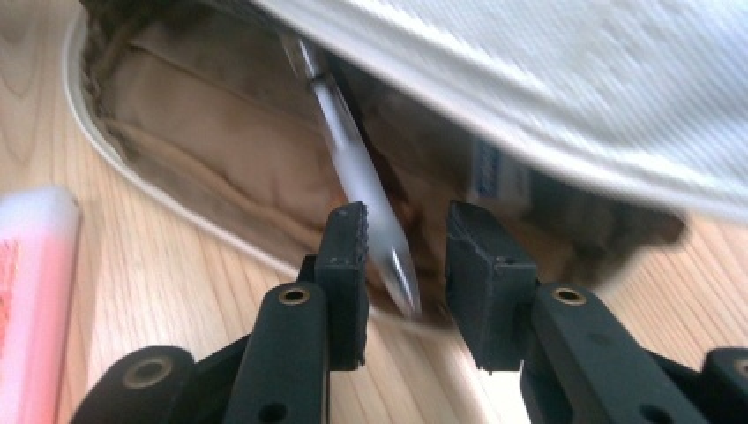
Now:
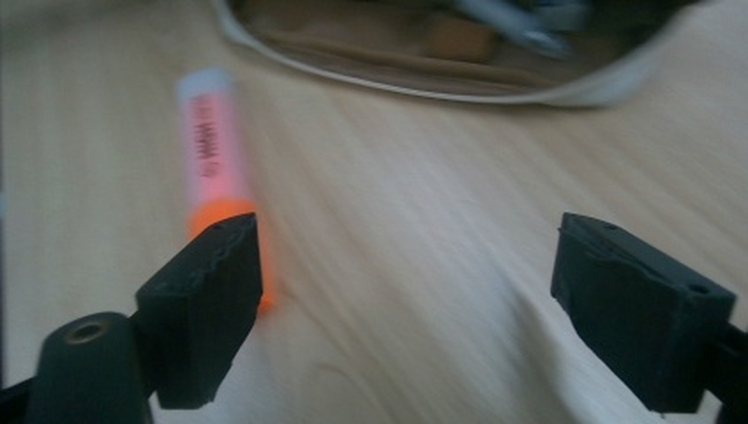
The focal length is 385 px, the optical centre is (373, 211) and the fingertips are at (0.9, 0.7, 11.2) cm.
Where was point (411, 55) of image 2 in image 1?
[296, 222]
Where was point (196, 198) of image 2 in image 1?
out of view
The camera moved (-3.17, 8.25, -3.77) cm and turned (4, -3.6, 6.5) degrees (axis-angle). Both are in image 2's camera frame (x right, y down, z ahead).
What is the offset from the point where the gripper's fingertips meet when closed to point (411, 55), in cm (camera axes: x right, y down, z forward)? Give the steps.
Same point in image 1: (296, 222)
Lens distortion: small
Corrected for the turn = (296, 222) rotated by (-4, 3.6, -6.5) degrees = (324, 256)
Shift in y = 256 - 55 = 201 px
Pixels from centre = 256 - 211 = 45 px
Depth = (focal length * move down - pixels from centre * move ahead) / shift = (385 * 8.25 - 45 * (-3.77)) / 201 = (3176.25 - (-169.65)) / 201 = 3345.9 / 201 = 16.6 cm
Right of the camera = (x - centre x) * depth / focal length = (411 - 373) * 16.6 / 385 = 1.6 cm
Down from the camera = (y - centre y) * depth / focal length = (55 - 211) * 16.6 / 385 = -6.7 cm
Offset = (right, down, depth) - fingertips = (1.6, -6.7, 16.6) - (0.9, 0.7, 11.2) = (0.7, -7.4, 5.4) cm
Between the fingers? no
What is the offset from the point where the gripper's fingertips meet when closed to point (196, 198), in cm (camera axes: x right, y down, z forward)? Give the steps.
Same point in image 1: out of view, so can't triangulate
Estimated depth ~ 14.3 cm
Right of the camera = (x - centre x) * depth / focal length = (196 - 373) * 14.3 / 385 = -6.6 cm
Down from the camera = (y - centre y) * depth / focal length = (198 - 211) * 14.3 / 385 = -0.5 cm
Offset = (right, down, depth) - fingertips = (-6.6, -0.5, 14.3) - (0.9, 0.7, 11.2) = (-7.5, -1.2, 3.1) cm
Between the fingers? no
